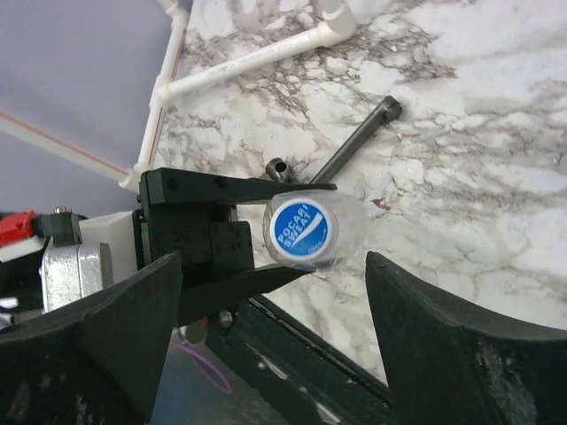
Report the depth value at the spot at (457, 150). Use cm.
The z-distance from the camera to the spot at (457, 150) is 39.3 cm.
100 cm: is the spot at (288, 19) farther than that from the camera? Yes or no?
no
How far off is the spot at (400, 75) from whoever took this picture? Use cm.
The camera sees the spot at (400, 75) at a depth of 43.5 cm.
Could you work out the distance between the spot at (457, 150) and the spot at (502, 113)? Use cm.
The direct distance between the spot at (457, 150) and the spot at (502, 113) works out to 5.6 cm.
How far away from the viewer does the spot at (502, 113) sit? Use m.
The distance between the lens and the spot at (502, 113) is 0.367 m.
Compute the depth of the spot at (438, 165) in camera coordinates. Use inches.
The spot at (438, 165) sits 15.9 in from the camera.
